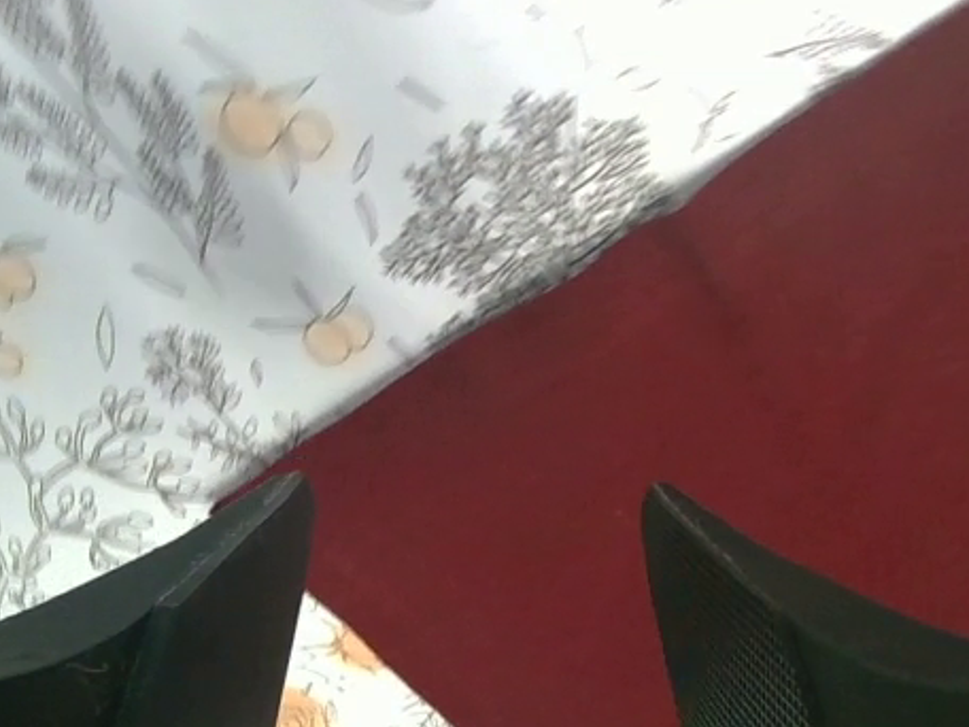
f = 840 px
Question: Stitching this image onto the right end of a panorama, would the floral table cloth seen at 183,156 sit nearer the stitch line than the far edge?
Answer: Yes.

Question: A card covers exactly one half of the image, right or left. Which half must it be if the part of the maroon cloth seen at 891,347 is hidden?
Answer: Right.

